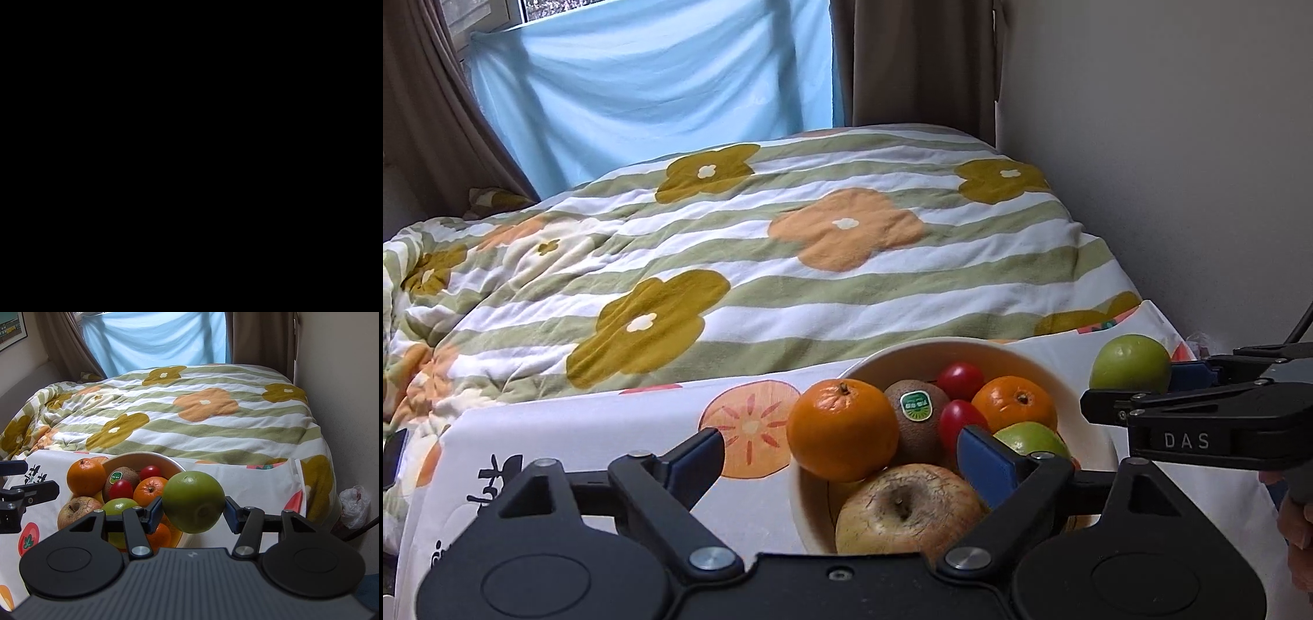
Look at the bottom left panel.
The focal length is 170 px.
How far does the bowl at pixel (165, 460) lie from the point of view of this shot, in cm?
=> about 24.9 centimetres
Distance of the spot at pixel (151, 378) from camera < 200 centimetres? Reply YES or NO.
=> YES
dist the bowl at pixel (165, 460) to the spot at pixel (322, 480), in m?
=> about 0.427 metres
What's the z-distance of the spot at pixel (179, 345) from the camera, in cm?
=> about 124.5 centimetres
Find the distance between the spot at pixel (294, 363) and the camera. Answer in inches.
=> about 38.2 inches
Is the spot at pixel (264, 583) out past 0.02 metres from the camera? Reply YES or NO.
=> YES
